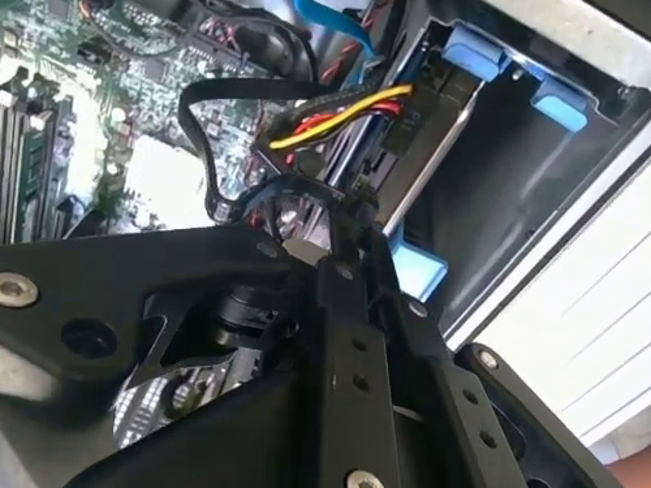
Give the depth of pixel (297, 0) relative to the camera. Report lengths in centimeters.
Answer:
16 centimeters
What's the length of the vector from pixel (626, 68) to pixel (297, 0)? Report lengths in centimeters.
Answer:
10 centimeters
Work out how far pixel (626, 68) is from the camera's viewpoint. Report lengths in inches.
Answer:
5 inches
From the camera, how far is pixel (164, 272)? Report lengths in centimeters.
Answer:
9 centimeters
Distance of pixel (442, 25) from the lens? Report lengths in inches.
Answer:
6 inches
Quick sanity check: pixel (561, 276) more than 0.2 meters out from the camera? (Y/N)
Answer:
Y
